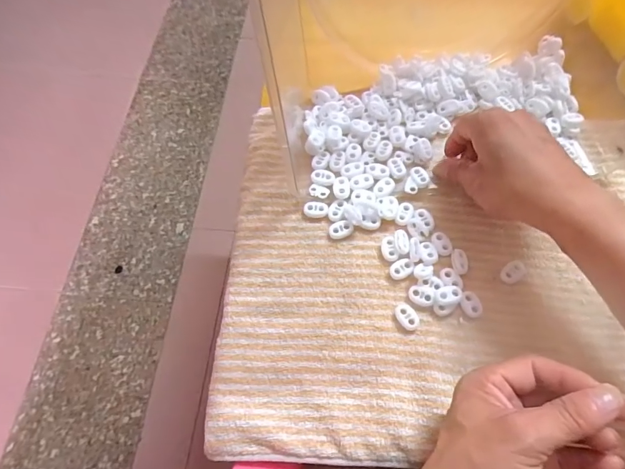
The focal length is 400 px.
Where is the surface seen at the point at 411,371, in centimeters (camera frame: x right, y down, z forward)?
(7.9, 10.8, 31.1)

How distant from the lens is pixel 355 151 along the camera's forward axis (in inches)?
15.14

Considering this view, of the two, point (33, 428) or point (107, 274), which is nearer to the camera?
point (33, 428)

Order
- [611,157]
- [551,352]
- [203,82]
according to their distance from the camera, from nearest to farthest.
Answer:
[551,352] → [611,157] → [203,82]

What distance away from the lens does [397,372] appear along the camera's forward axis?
313 mm

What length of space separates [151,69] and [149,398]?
923mm

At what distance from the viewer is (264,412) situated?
30.9 cm

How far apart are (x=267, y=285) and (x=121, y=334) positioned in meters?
0.653

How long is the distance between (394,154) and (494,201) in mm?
120

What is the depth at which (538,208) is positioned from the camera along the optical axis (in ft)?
0.864

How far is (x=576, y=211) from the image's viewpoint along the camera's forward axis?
0.250 meters

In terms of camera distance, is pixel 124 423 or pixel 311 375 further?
pixel 124 423

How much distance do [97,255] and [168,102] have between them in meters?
0.468

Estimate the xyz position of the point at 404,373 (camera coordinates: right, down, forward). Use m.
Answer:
(0.073, 0.110, 0.312)

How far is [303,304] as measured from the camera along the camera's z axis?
342 millimetres

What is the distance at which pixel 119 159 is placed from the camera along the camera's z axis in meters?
1.102

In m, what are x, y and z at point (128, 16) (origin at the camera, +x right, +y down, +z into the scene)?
(-0.697, -0.832, 1.593)

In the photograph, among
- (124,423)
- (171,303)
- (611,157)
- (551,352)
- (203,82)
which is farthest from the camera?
(203,82)

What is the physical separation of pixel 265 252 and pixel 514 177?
213mm

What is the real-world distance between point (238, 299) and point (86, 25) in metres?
1.557

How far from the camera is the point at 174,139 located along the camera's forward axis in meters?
1.100

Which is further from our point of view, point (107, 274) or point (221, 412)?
point (107, 274)

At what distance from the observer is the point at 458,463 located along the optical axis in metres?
0.212
